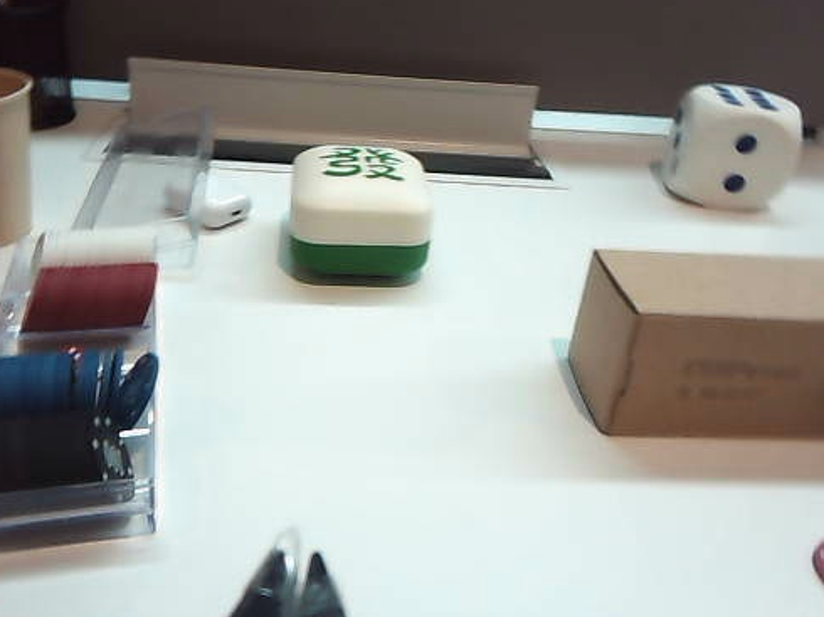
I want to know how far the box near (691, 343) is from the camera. The depth is 33.6 cm.
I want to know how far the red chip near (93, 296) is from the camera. The depth is 37.2 cm.
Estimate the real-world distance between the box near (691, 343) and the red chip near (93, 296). It comes to 27.9 cm.
